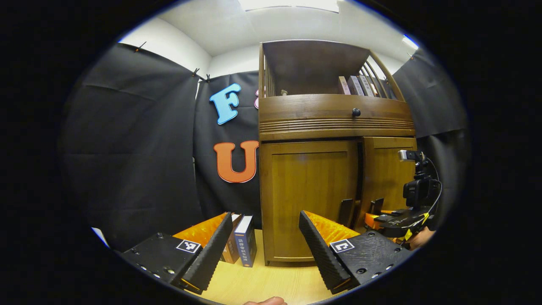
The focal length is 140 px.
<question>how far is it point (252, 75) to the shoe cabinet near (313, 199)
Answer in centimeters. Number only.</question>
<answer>102.3</answer>
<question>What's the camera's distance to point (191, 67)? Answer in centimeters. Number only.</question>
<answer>108.9</answer>
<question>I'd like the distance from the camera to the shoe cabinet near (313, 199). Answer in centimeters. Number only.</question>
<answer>33.2</answer>
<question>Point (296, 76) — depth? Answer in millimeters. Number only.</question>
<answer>704</answer>
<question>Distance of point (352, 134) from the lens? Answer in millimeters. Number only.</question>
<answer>309</answer>
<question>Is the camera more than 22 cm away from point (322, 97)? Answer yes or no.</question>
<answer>Yes.</answer>
